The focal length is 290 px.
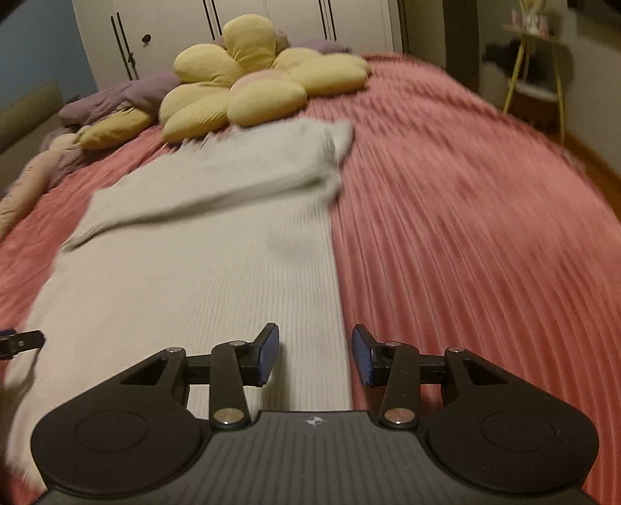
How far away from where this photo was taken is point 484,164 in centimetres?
26.7

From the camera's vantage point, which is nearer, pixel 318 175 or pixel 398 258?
pixel 398 258

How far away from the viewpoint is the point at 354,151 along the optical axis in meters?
0.324

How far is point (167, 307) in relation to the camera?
0.668 feet

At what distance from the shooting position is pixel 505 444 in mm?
40

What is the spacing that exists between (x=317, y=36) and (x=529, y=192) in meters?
2.029

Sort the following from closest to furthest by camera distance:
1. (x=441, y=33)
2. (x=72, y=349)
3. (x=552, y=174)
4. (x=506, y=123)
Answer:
(x=72, y=349) < (x=552, y=174) < (x=506, y=123) < (x=441, y=33)

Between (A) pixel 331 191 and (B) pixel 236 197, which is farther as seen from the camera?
(B) pixel 236 197

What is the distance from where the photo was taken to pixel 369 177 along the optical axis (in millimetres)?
277

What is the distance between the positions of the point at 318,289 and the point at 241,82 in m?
0.650

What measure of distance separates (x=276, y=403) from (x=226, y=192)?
0.769 ft

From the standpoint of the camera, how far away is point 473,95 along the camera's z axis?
0.456 metres

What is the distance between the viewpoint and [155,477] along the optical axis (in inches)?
1.34

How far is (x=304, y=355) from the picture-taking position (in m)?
0.156

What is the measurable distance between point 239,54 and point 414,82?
1.478ft

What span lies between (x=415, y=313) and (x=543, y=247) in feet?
0.412

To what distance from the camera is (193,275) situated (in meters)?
0.223

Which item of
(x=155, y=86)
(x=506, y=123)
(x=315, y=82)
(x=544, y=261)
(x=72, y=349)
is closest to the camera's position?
(x=544, y=261)

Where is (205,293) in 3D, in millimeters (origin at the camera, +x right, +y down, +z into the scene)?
(-82, 23, 206)

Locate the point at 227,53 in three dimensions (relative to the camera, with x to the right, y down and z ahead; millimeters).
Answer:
(-234, -566, 604)

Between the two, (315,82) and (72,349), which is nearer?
(72,349)

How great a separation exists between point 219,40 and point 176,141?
1.285ft

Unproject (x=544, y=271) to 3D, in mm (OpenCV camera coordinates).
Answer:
(164, 6, 159)
